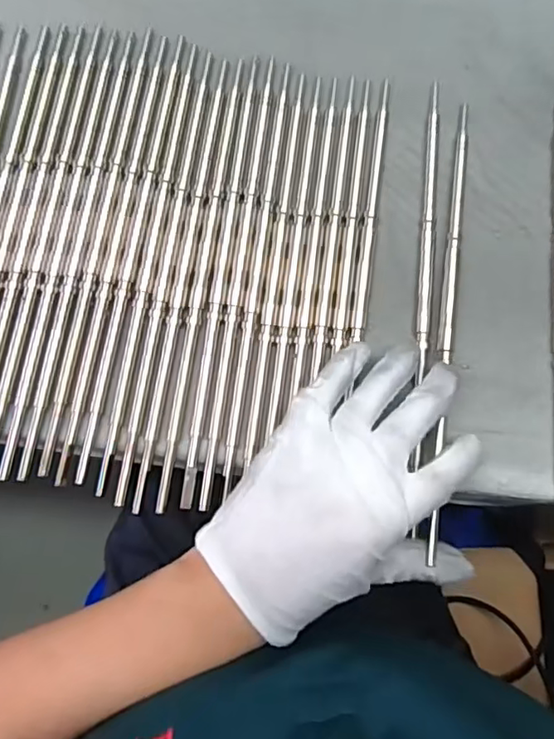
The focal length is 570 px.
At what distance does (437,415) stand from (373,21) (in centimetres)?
24.5

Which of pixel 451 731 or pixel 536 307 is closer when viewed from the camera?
pixel 451 731

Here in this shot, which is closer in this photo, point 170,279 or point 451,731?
point 451,731

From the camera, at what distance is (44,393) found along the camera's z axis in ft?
1.069

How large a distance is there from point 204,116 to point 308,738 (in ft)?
1.042

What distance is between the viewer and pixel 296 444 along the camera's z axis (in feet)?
0.908

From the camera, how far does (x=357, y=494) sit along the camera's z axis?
0.867ft

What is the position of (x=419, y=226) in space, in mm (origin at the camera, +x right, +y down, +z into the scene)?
(84, -85, 329)

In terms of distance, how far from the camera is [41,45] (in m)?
0.346

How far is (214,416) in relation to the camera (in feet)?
1.060

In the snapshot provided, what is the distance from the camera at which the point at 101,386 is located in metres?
0.326

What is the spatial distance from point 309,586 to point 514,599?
1.376 ft

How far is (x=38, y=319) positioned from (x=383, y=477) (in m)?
0.207

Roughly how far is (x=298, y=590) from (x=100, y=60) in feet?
1.034

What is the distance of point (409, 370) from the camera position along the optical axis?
30.1cm

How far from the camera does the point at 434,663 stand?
0.286m

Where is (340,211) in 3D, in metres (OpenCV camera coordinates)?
(0.037, -0.092, 0.328)

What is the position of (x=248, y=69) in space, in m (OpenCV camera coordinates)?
(-0.017, -0.181, 0.341)

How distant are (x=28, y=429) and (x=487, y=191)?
0.971 feet

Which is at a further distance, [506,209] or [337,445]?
[506,209]

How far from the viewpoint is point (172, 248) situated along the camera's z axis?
1.084 feet
